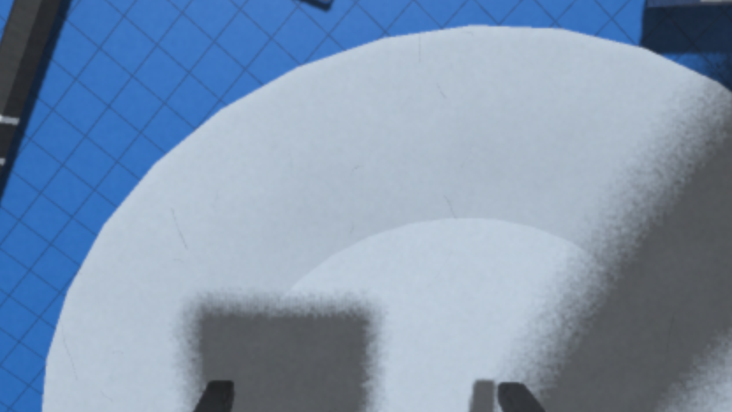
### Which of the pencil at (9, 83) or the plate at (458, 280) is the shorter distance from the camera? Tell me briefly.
The pencil, I think.

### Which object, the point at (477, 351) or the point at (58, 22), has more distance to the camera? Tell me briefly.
The point at (477, 351) lies farther out.

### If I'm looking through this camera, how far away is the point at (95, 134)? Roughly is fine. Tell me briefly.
Maybe 16 centimetres.

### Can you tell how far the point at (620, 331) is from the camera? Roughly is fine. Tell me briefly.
It's about 19 centimetres away.

